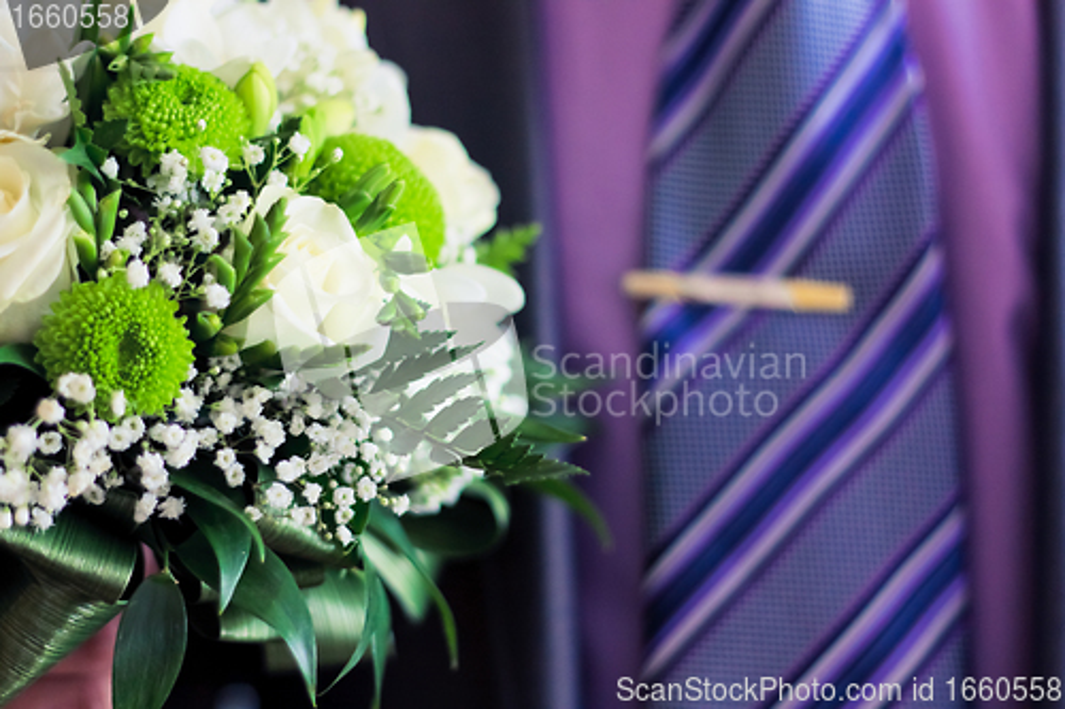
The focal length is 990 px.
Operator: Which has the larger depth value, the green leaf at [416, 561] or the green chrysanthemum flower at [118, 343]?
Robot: the green leaf
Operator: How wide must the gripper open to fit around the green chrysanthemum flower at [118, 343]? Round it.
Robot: 4 cm
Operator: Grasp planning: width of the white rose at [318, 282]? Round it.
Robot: 4 cm
